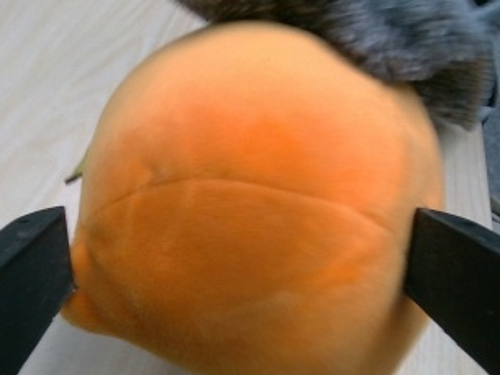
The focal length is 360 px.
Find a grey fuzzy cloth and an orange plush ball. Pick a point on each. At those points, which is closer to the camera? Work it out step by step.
Grey fuzzy cloth: pixel (382, 38), depth ≈ 10.2 cm
Orange plush ball: pixel (251, 221), depth ≈ 8.0 cm
Compare the depths: 8.0 < 10.2
Closer: orange plush ball
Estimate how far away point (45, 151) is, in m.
0.207
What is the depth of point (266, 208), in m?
0.080
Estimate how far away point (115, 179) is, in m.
0.090
